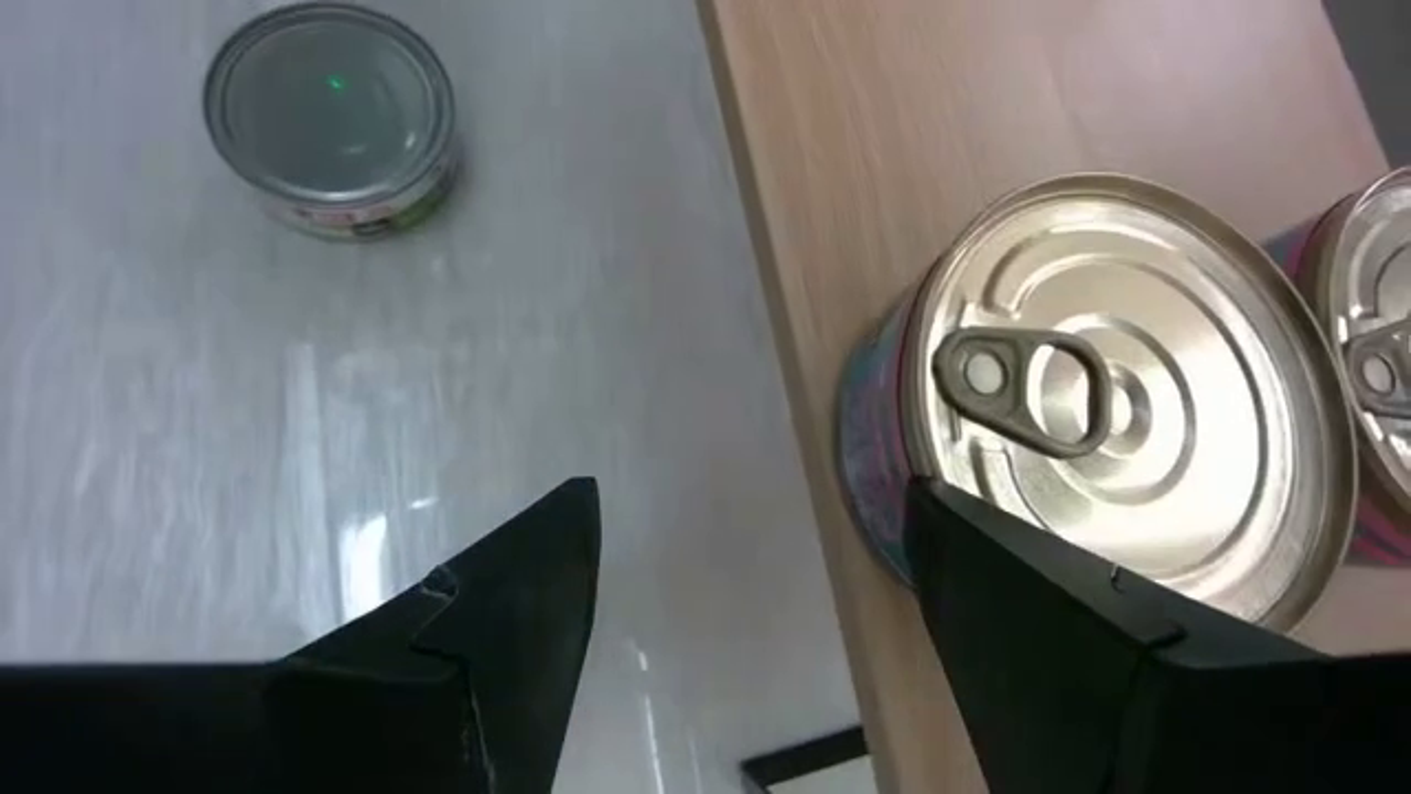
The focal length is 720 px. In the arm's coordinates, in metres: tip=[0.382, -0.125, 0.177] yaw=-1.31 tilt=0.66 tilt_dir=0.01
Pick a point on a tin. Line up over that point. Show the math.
Tin: at (1350, 265)
Going straight down, the gripper lands at: (644, 570)
Gap right in the image ≈ 0.127 m
Gap up in the image ≈ 0.055 m
Image right, in the arm's axes = (cos(yaw), sin(yaw)) = (cos(-1.31), sin(-1.31)) = (0.258, -0.966)
Image up, in the arm's axes = (-sin(yaw), cos(yaw)) = (0.966, 0.258)
Move = gap right × image right + gap up × image up = 0.127 × (0.258, -0.966) + 0.055 × (0.966, 0.258) = (0.086, -0.108) m
New position = tip + move = (0.382, -0.125) + (0.086, -0.108) = (0.468, -0.233) m
Length of the move = √(0.086² + (-0.108)²) = 0.138 m
Lined up to begin with (within 0.02 m)? 0.138 ≥ 0.02, so no
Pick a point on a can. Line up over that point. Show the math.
Can: at (331, 102)
Going straight down, the gripper lands at: (644, 570)
Gap right in the image ≈ -0.125 m
Gap up in the image ≈ 0.165 m
Image right, in the arm's axes = (cos(yaw), sin(yaw)) = (cos(-1.31), sin(-1.31)) = (0.258, -0.966)
Image up, in the arm's axes = (-sin(yaw), cos(yaw)) = (0.966, 0.258)
Move = gap right × image right + gap up × image up = -0.125 × (0.258, -0.966) + 0.165 × (0.966, 0.258) = (0.127, 0.163) m
New position = tip + move = (0.382, -0.125) + (0.127, 0.163) = (0.509, 0.038) m
Length of the move = √(0.127² + 0.163²) = 0.207 m
Lined up to begin with (within 0.02 m)? 0.207 ≥ 0.02, so no
